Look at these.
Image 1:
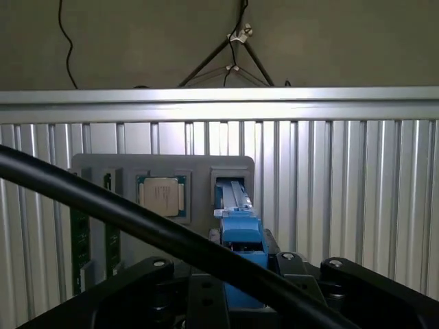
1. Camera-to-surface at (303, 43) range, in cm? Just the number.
110.1
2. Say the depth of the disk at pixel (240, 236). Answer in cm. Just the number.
12.1
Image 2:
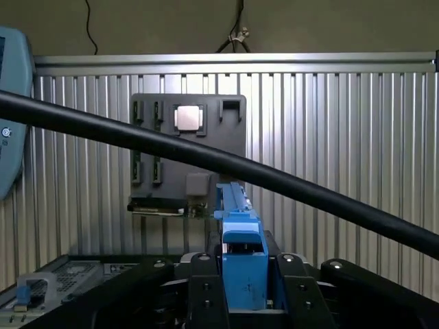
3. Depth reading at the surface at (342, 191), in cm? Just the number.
49.5
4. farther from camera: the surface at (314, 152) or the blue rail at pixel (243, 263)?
surface at (314, 152)
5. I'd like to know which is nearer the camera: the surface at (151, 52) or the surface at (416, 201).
surface at (416, 201)
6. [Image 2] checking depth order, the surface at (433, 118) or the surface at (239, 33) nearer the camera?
surface at (433, 118)
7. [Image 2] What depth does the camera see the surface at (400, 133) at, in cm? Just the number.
49.5
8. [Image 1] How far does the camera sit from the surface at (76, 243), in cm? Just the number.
29.2
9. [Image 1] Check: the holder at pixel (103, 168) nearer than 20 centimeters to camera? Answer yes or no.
no
